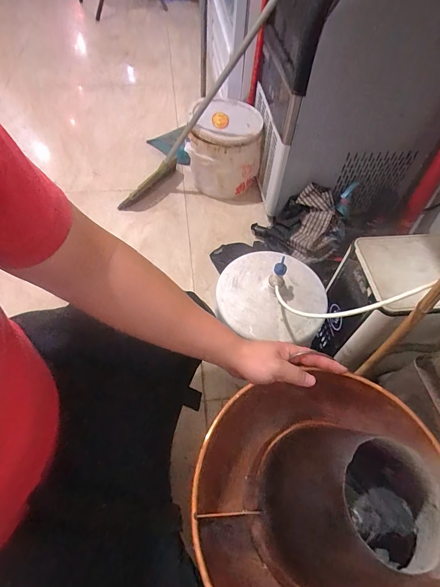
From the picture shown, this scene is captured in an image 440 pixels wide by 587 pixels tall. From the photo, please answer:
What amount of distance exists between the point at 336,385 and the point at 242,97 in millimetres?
1092

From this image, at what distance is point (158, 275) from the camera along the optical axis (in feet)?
1.402

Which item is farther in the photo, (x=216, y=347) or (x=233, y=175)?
(x=233, y=175)

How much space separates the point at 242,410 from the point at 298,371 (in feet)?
0.337

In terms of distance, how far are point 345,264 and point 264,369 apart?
12.38 inches

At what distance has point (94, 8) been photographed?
7.004 ft

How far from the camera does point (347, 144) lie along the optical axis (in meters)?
1.035

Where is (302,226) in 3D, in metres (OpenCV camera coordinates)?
(0.256, -0.207, 1.025)

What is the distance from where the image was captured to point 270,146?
3.586 ft

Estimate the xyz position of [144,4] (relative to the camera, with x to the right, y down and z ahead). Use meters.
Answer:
(-0.491, -1.878, 2.158)

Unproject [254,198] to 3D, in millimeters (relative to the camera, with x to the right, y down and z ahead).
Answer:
(135, -364, 1277)

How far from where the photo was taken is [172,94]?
5.345 ft

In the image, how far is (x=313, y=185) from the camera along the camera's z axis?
41.56 inches

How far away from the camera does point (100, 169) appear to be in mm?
1358

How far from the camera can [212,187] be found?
1228 mm

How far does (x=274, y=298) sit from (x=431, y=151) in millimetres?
807

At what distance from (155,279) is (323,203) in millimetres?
818

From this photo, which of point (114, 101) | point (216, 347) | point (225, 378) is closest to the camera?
point (216, 347)

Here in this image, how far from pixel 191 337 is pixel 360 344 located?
1.140 ft

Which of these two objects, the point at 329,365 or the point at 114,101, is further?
the point at 114,101

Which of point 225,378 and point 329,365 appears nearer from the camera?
point 329,365

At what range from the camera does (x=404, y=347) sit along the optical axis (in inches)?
25.57

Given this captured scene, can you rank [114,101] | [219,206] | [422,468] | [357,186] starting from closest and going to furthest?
[422,468], [357,186], [219,206], [114,101]
